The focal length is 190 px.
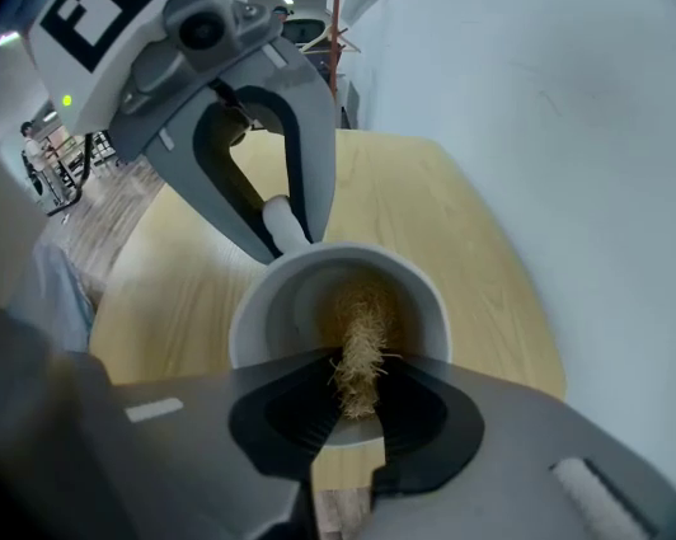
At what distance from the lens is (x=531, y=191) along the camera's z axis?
0.181 m

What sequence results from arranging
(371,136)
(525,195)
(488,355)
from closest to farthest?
1. (488,355)
2. (525,195)
3. (371,136)

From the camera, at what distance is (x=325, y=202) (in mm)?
98

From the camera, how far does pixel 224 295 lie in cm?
19.1

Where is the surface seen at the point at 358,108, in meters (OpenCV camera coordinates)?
(0.142, -1.360, 1.300)

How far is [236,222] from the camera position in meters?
0.095

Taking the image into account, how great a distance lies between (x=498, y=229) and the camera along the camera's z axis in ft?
0.823

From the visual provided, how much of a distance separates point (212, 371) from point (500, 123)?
518 millimetres

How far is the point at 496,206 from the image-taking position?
0.259 meters

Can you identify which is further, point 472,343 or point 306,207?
point 472,343

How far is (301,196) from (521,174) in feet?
1.074

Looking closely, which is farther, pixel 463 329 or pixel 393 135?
pixel 393 135

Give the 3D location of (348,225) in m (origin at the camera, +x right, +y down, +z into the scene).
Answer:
(0.014, -0.058, 0.245)

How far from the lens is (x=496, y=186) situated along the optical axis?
250mm

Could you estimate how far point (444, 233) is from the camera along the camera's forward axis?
0.243 meters

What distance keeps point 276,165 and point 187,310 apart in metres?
0.271

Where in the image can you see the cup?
[286, 304]
